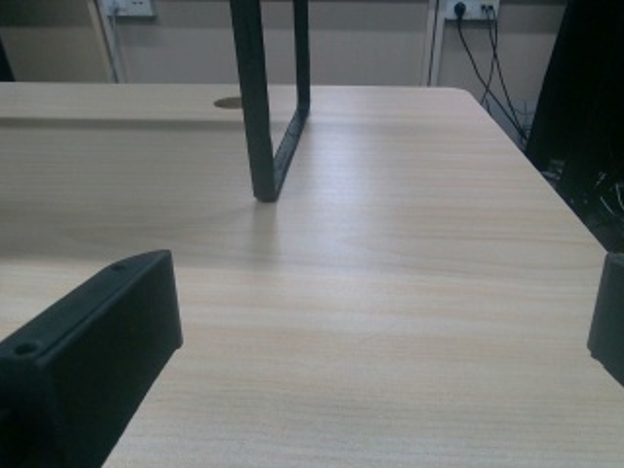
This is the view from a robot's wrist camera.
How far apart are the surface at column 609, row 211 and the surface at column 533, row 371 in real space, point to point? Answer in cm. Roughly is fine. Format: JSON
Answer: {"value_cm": 138}
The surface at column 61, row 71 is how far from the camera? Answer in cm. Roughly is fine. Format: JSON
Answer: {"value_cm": 173}
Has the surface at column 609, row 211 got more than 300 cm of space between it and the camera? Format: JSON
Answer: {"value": false}
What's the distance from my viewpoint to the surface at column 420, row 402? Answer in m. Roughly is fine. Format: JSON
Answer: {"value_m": 0.15}
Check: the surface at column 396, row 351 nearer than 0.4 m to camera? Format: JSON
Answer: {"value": true}
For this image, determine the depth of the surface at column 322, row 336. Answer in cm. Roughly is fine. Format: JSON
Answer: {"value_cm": 17}
